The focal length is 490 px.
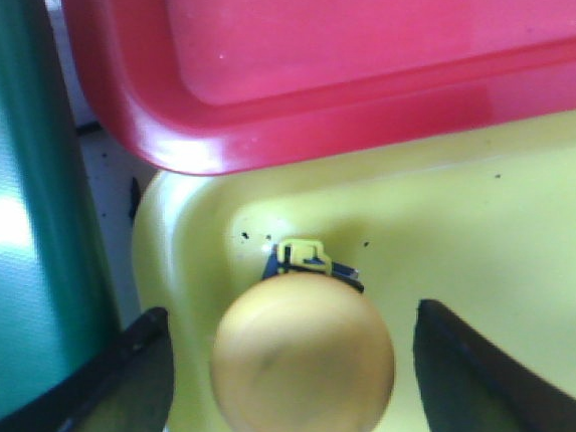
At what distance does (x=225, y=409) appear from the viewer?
10.5 cm

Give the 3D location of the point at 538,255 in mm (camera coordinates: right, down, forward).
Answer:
(88, 14, 176)

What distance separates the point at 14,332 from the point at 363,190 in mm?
112

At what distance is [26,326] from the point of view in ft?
0.35

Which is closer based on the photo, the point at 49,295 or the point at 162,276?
the point at 49,295

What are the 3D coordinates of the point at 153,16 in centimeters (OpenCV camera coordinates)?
(-4.3, -6.4, 15.9)

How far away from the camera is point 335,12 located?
0.17m

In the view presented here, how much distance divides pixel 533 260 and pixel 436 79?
0.249ft

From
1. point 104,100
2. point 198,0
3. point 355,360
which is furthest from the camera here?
point 198,0

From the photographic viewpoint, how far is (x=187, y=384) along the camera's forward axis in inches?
6.10

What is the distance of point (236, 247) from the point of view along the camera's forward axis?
0.573ft

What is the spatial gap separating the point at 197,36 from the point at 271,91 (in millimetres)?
31

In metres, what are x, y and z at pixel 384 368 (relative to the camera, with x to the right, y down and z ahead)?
(0.020, 0.032, 0.105)

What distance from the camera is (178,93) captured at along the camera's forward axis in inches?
6.24

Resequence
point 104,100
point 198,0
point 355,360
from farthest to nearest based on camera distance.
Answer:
point 198,0, point 104,100, point 355,360

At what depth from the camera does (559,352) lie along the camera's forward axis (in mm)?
179

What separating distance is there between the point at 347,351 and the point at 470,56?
11.6cm

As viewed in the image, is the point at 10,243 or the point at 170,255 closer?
the point at 10,243

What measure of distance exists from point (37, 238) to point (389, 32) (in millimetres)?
126

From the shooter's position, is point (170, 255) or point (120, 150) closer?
point (170, 255)

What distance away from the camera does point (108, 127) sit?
141 millimetres

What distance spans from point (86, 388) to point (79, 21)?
0.10m

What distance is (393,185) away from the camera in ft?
0.57
